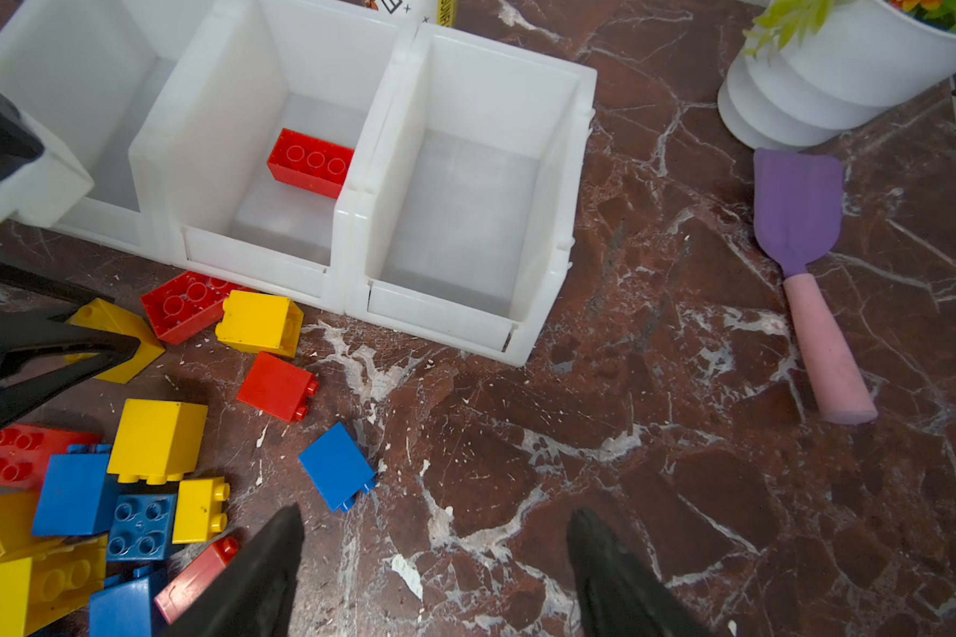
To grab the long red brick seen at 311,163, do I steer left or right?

left

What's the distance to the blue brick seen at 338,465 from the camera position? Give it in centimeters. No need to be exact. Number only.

23

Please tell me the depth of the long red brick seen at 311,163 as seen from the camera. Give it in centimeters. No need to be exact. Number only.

28

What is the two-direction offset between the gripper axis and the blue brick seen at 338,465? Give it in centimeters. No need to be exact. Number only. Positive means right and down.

-6, 9

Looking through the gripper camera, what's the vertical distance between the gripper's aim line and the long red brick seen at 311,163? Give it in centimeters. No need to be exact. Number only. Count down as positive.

-6

